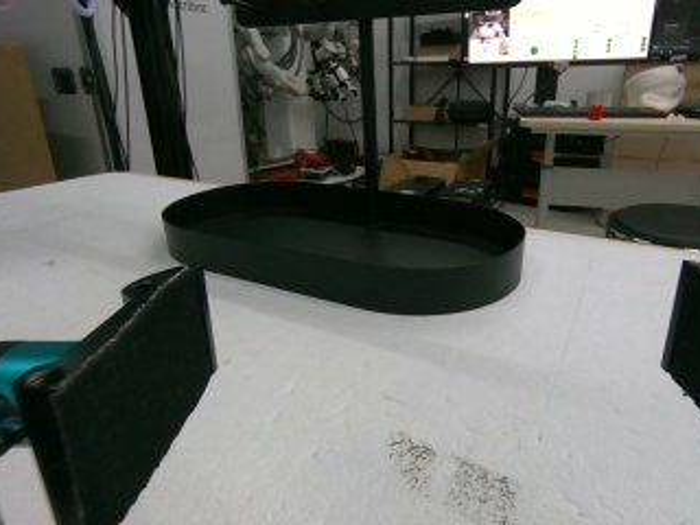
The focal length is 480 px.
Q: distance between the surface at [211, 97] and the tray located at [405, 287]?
About 244.5 cm
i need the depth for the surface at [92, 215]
About 50.2 cm
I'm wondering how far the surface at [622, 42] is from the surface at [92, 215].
About 160.6 cm
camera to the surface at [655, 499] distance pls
About 15.2 cm
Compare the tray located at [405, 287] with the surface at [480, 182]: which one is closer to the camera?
The tray located at [405, 287]
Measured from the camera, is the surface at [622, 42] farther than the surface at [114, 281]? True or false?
True
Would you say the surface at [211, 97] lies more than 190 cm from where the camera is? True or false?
True
